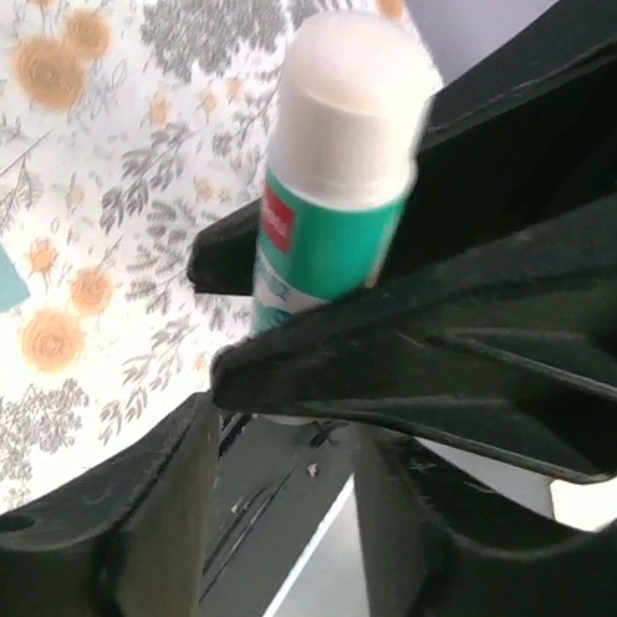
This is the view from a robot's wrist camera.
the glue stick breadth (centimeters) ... 2
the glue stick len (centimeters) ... 4
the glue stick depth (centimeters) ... 7
